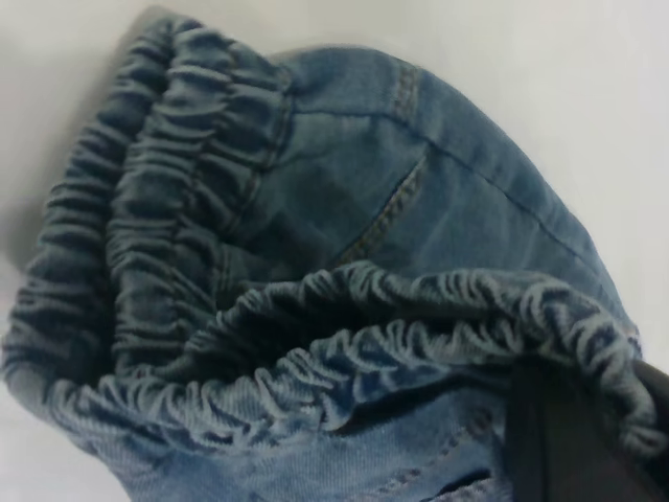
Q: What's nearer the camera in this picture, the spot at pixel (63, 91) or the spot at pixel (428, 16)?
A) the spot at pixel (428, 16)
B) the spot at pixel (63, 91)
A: B
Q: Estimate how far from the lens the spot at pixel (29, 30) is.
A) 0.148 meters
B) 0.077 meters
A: A
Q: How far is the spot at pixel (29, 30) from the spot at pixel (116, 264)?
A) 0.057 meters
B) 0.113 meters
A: A
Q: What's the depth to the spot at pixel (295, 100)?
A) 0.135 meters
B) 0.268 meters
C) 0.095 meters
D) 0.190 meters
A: D
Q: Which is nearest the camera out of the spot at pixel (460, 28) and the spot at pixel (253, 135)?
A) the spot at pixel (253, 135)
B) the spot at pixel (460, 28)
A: A
